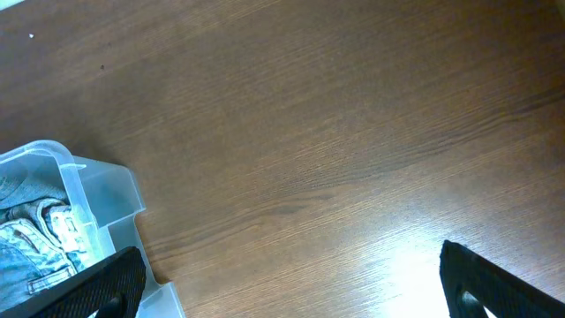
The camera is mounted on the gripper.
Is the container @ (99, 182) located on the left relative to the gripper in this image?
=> Yes.
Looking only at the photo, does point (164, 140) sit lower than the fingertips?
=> No.
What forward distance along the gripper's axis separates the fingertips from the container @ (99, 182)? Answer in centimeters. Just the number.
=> 18.7
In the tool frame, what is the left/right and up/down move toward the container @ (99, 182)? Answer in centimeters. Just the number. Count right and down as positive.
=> [-19.0, 7.6]
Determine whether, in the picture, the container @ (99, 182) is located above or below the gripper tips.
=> Above.
